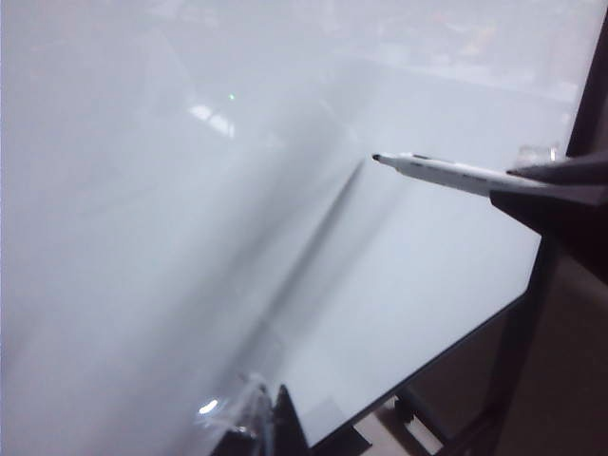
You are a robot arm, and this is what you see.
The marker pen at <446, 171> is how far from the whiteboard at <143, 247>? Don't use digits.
eighteen centimetres
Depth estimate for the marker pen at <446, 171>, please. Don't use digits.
twenty-five centimetres
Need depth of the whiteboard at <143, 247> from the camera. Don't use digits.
twenty-four centimetres
